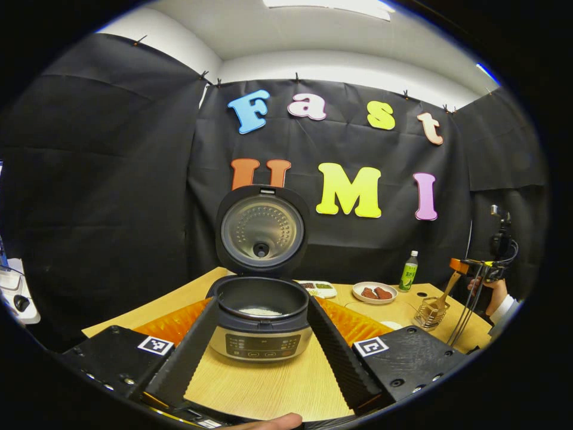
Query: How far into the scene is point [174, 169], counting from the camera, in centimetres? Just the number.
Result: 92.3
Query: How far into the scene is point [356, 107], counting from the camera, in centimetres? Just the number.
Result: 102.6
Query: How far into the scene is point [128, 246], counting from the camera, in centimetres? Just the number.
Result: 68.1
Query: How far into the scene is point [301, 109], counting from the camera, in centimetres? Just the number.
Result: 106.2
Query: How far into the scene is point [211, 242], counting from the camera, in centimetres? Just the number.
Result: 109.7
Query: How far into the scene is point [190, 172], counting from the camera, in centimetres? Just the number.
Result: 104.7
